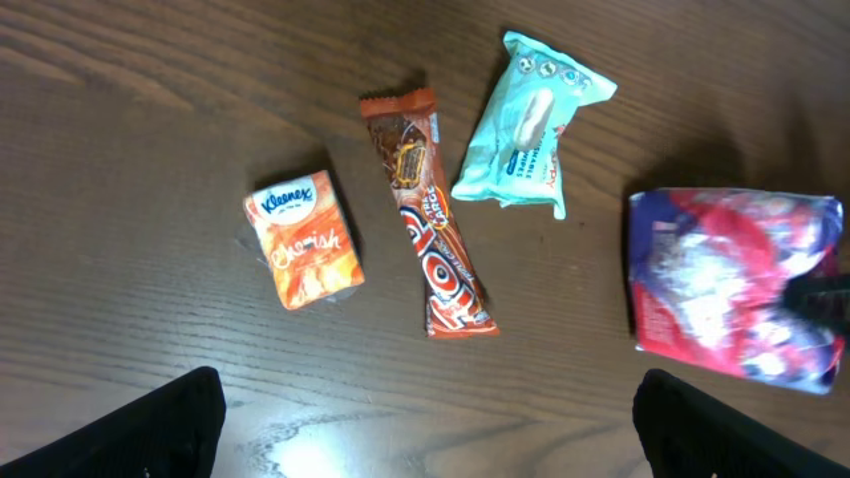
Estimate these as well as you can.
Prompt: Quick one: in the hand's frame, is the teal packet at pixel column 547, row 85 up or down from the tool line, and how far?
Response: The gripper should go 39 mm up.

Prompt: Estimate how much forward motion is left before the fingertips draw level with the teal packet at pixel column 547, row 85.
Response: Approximately 228 mm.

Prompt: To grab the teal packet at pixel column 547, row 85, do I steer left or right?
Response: Right, judging by the image.

